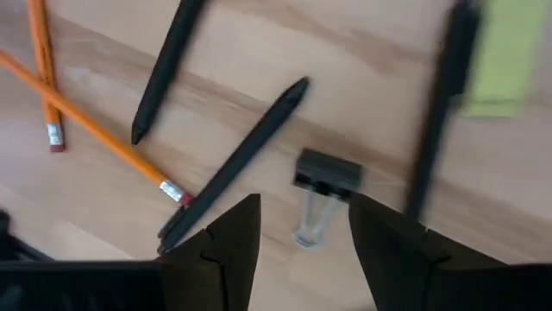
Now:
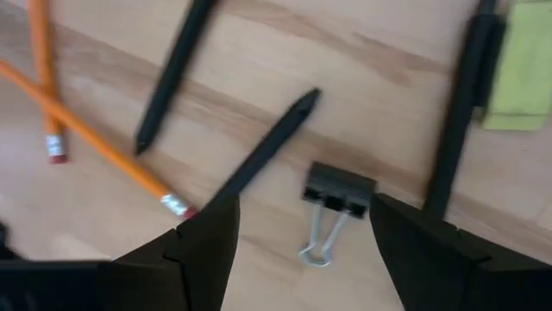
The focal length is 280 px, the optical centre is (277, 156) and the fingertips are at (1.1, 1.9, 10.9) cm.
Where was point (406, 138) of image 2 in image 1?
[392, 125]
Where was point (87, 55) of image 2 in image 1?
[83, 46]
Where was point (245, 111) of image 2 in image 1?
[238, 100]
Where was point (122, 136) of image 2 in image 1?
[121, 126]
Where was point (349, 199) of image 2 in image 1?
[337, 184]
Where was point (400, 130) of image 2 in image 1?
[386, 117]
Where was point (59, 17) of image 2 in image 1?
[54, 6]
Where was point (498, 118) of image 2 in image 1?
[478, 105]
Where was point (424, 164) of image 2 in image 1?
[409, 151]
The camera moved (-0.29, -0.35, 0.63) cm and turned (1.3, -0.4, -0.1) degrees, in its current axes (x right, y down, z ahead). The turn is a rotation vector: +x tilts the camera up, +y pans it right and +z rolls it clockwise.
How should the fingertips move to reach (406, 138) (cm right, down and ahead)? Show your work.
Match in image 1: (392, 125)
Lens distortion: small
With the camera's turn undone = (392, 125) rotated by (-1.3, 0.4, 0.1) degrees = (394, 132)
Disparity in x = 394 - 406 = -12 px
Pixels from centre = 394 - 277 = 117 px
Depth = (focal length * move right - pixels from centre * move ahead) / disparity = (280 * (-0.29) - 117 * 0.63) / (-12) = (-81.2 - 73.71) / (-12) = -154.91 / (-12) = 12.9 cm
Right of the camera = (x - centre x) * depth / focal length = (406 - 277) * 12.9 / 280 = 5.9 cm
Down from the camera = (y - centre y) * depth / focal length = (138 - 156) * 12.9 / 280 = -0.8 cm
Offset = (right, down, depth) - fingertips = (5.9, -0.8, 12.9) - (1.1, 1.9, 10.9) = (4.8, -2.7, 2.0) cm
Between the fingers? no
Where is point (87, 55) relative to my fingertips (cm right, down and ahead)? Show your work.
Match in image 1: (83, 46)
Lens distortion: small
With the camera's turn undone = (83, 46) rotated by (-1.3, 0.4, 0.1) degrees = (88, 53)
Disparity in y = 53 - 55 = -2 px, too small to triangulate
Estimated depth ≈ 16.4 cm
Right of the camera ≈ -11.3 cm
Down from the camera ≈ -6.0 cm
Offset = (right, down, depth) - fingertips = (-11.3, -6.0, 16.4) - (1.1, 1.9, 10.9) = (-12.4, -7.9, 5.5) cm
Between the fingers? no
